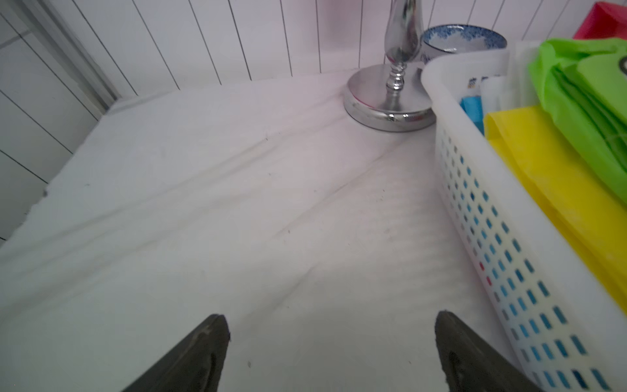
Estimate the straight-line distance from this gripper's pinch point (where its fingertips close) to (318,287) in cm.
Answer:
7.8

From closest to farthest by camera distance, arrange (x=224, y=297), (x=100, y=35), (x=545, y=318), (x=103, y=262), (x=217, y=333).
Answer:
1. (x=217, y=333)
2. (x=545, y=318)
3. (x=224, y=297)
4. (x=103, y=262)
5. (x=100, y=35)

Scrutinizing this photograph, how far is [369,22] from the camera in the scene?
0.38 m

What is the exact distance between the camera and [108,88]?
0.36 metres

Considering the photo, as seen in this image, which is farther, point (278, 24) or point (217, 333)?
point (278, 24)

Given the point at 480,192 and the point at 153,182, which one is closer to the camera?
the point at 480,192

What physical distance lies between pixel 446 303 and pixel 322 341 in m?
0.09

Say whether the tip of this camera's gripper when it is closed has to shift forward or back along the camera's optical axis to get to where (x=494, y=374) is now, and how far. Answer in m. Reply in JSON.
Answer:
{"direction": "back", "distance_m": 0.034}

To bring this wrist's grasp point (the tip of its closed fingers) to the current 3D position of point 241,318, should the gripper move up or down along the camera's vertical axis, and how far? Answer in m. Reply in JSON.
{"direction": "down", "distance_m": 0.034}

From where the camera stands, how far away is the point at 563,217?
119 millimetres

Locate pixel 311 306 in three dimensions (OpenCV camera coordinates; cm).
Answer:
(-0.7, 7.7, 16.4)

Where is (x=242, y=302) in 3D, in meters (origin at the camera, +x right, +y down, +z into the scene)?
(-0.060, 0.076, 0.167)

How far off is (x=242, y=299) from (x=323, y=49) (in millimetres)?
389

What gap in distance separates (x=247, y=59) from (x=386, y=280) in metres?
0.39

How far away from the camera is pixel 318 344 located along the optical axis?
0.493ft

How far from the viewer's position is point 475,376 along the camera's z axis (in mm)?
67

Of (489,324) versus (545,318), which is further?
(489,324)

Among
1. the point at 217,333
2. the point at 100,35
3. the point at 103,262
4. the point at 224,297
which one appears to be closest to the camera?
the point at 217,333

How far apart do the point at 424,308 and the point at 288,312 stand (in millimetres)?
100

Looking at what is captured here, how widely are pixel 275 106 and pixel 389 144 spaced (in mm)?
176

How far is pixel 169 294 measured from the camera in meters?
0.17

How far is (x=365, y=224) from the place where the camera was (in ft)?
0.67

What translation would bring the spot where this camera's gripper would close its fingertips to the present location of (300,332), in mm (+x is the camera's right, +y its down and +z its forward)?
(-14, 39, 59)

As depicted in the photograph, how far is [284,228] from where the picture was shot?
0.665 ft

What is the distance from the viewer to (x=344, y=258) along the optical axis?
185 millimetres

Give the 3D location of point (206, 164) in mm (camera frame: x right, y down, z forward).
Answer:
(-133, -34, 254)

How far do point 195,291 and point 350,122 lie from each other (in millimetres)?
245
